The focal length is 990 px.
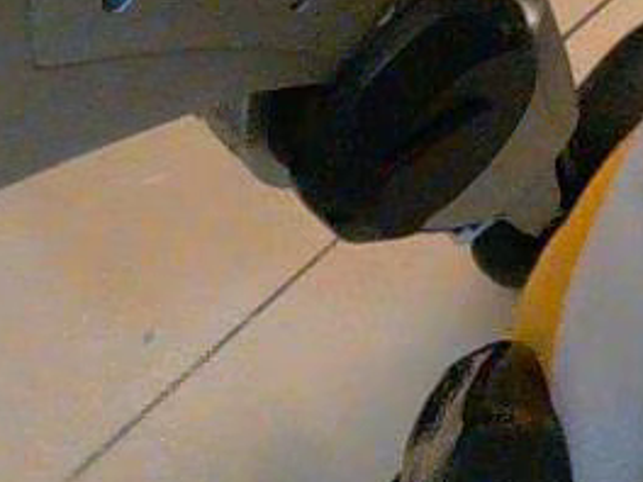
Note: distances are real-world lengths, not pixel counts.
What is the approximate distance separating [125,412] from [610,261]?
672 mm

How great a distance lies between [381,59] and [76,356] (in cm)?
54.0

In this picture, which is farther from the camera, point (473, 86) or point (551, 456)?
point (473, 86)

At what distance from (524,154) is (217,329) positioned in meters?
0.39

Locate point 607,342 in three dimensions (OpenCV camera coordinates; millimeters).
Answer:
(21, 7, 69)

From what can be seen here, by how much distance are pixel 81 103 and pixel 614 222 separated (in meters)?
0.13

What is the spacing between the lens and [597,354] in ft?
0.23

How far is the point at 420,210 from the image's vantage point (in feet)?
0.98

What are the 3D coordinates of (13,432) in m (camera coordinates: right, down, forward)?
(-0.219, 0.140, 0.748)

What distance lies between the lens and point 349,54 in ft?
0.80

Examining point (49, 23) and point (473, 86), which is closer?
point (49, 23)

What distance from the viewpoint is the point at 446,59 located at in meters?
0.25

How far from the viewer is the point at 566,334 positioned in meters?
0.07

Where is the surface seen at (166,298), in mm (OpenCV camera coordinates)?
(-104, 41, 701)

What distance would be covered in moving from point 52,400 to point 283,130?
53.3 cm

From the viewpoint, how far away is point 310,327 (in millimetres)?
653

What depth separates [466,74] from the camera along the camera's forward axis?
26.0 centimetres

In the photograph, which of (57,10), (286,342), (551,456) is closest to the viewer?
(551,456)

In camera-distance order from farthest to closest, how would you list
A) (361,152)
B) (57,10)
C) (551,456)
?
(361,152), (57,10), (551,456)

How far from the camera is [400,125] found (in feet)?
0.86

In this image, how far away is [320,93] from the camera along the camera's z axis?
0.25 meters

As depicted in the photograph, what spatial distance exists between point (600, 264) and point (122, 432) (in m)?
0.67

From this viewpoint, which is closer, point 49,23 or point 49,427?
point 49,23
